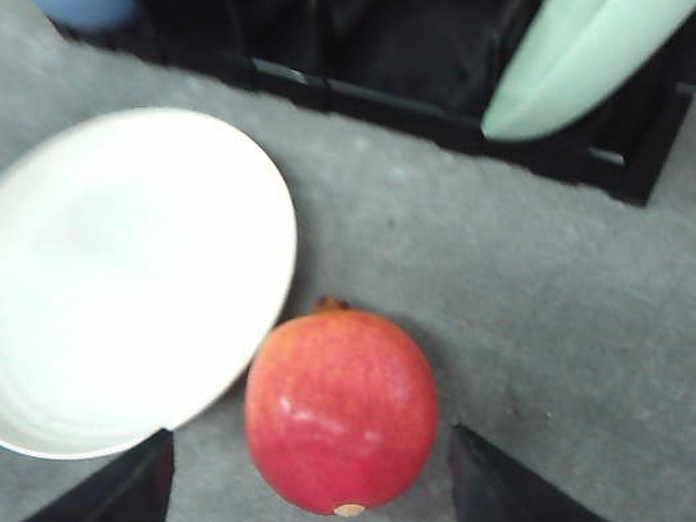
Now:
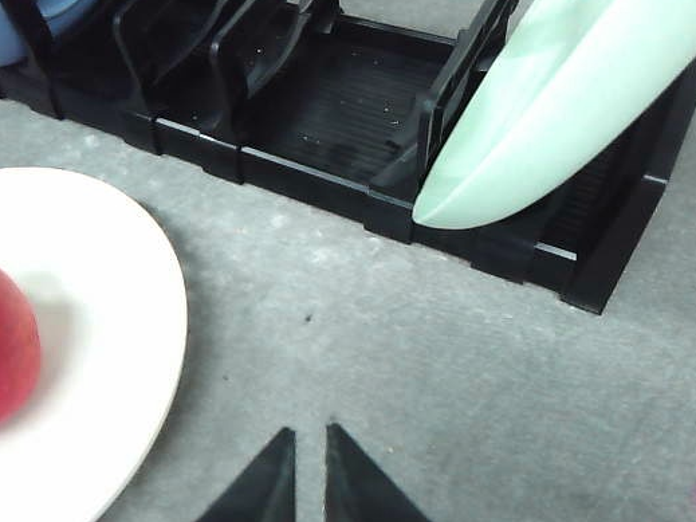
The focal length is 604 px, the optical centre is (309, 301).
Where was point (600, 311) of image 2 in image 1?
[643, 204]
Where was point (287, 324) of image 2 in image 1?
[373, 229]
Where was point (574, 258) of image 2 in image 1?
[621, 160]
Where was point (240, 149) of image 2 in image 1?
[329, 82]
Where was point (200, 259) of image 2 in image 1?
[296, 179]
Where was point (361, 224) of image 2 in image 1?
[433, 142]
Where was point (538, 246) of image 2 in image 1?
[589, 151]
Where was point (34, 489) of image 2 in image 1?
[185, 360]
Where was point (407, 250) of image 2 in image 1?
[474, 161]
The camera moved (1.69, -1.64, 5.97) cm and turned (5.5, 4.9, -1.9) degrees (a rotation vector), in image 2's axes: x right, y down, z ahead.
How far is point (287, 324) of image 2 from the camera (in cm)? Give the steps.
Match in image 1: (373, 229)
Lens distortion: small
Corrected for the turn = (373, 229) rotated by (-5.5, -4.9, 1.9) degrees = (322, 289)
Disparity in x = 322 - 287 = 35 px
Pixels from centre = 322 - 309 = 13 px
Depth = (focal length * move right - pixels from centre * move ahead) / disparity = (604 * 1.69 - 13 * 5.97) / 35 = (1020.76 - 77.61) / 35 = 943.15 / 35 = 26.9 cm
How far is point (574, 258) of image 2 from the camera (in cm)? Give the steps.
Match in image 1: (621, 160)
Lens distortion: small
Corrected for the turn = (621, 160) rotated by (-5.5, -4.9, 1.9) degrees = (557, 233)
Disparity in y = 233 - 258 = -25 px
Pixels from centre = 233 - 301 = -68 px
Depth = (focal length * move down - pixels from centre * move ahead) / disparity = (604 * (-1.64) - (-68) * 5.97) / (-25) = (-990.56 - (-405.96)) / (-25) = -584.6 / (-25) = 23.4 cm
